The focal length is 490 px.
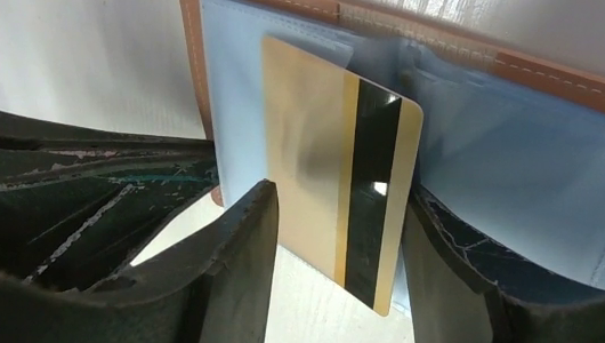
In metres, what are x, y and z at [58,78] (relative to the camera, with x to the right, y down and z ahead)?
(-0.119, -0.046, 0.250)

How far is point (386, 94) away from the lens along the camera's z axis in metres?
0.120

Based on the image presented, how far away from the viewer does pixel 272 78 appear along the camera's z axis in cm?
14.3

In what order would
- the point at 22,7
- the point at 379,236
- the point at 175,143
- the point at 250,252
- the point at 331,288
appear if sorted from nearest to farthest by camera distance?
the point at 250,252 → the point at 379,236 → the point at 175,143 → the point at 331,288 → the point at 22,7

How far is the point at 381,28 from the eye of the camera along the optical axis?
12.7 centimetres

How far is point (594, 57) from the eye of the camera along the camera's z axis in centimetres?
10.0

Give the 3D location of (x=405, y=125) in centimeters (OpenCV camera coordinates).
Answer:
(2.6, -1.2, 12.1)

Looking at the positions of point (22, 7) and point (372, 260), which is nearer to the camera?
point (372, 260)

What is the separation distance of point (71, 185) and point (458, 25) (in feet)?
0.420

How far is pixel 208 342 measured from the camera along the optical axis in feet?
0.243

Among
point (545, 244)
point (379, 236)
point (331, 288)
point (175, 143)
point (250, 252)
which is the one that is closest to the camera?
point (250, 252)

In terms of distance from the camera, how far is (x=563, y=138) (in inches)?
4.31

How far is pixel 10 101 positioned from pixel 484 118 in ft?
0.921

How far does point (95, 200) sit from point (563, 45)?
150mm

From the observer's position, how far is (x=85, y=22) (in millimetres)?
210

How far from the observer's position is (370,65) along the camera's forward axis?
12.8 centimetres

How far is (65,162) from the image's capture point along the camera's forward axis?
0.526 feet

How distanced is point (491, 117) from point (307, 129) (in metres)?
0.052

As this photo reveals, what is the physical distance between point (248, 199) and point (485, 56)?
2.66 inches

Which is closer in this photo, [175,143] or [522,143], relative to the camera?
[522,143]

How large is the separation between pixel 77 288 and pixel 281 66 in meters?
0.110

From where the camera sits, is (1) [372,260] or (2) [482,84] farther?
(1) [372,260]

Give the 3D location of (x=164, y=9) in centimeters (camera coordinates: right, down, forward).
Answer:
(-4.8, -5.7, 17.5)
